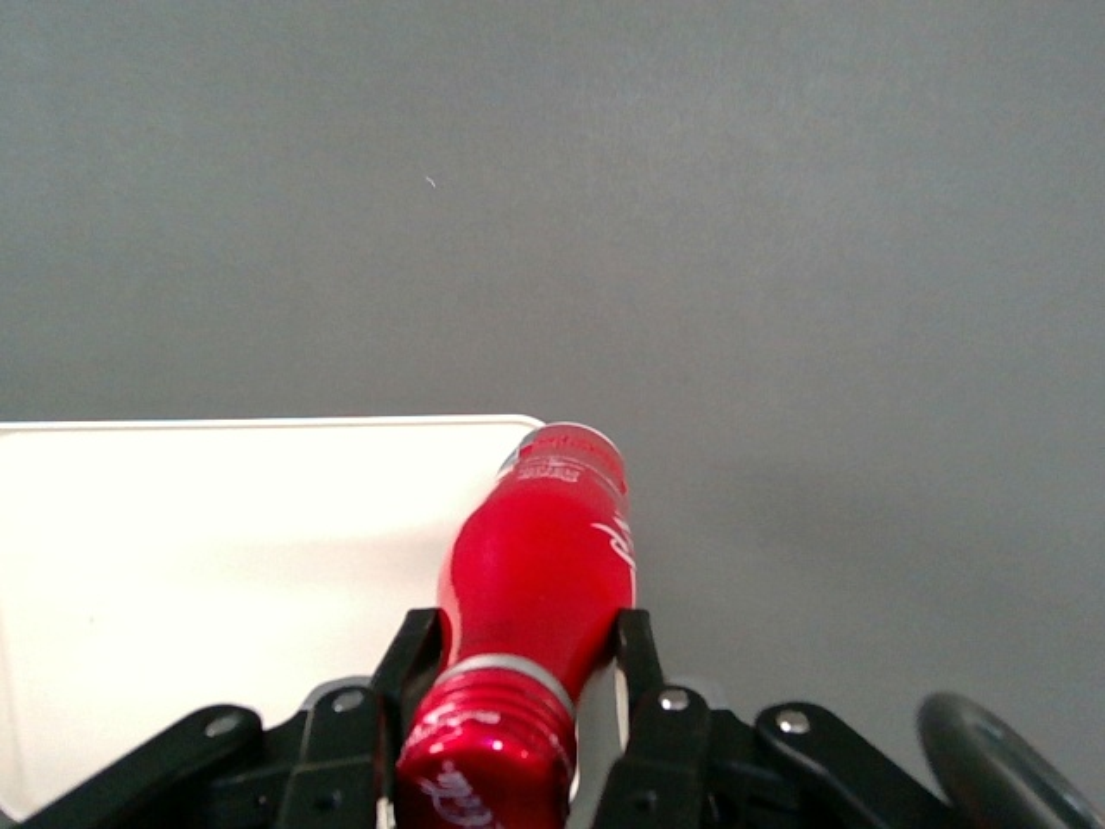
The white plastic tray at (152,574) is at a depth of 41.0 cm.
